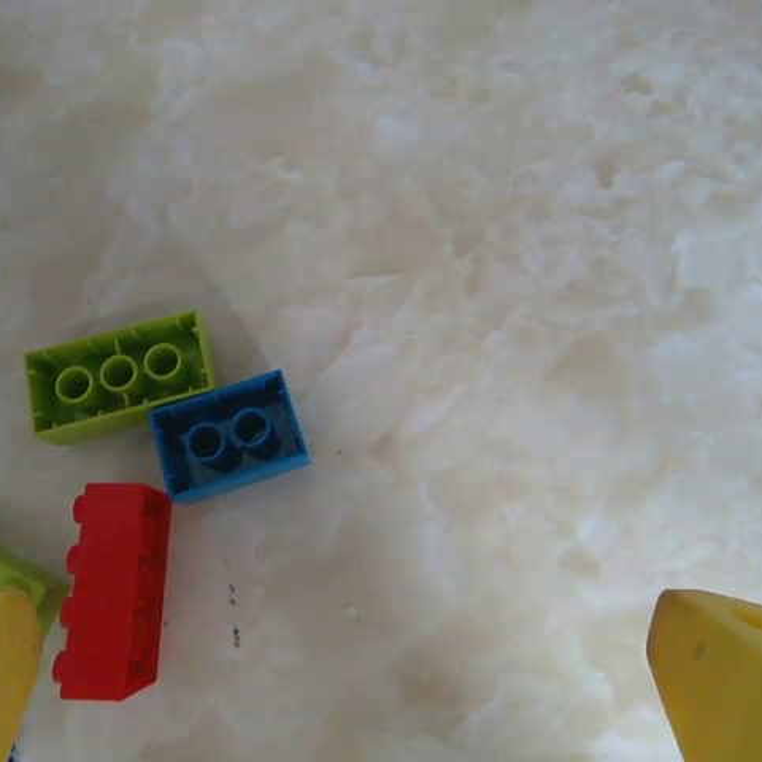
> Suppose you tipped the photo onto its side so its top edge faced right. Which of the blue lego at (230,437) or the red lego at (110,615) would sit nearer the right edge?
the blue lego
> If you tore the picture into two strips with a vertical tear separating the red lego at (110,615) from the blue lego at (230,437), which strip would the red lego at (110,615) be on, the right or left strip?
left
> If one sentence says the red lego at (110,615) is not left of centre and another says the red lego at (110,615) is not right of centre, which sentence is wrong, the first or the second?
the first
> For someone standing behind the camera and looking the same way, is the blue lego at (230,437) to their left or right?
left
